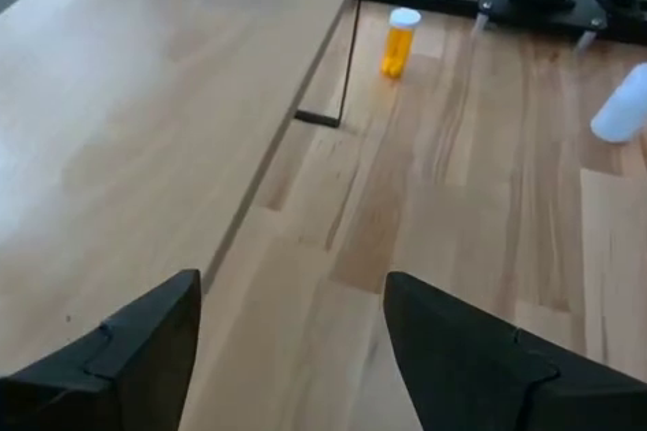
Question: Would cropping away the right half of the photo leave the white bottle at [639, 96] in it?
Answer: No.

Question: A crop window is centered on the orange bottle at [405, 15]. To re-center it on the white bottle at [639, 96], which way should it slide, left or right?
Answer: Right.

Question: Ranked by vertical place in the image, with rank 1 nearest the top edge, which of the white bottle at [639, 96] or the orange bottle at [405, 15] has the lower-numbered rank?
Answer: The orange bottle.

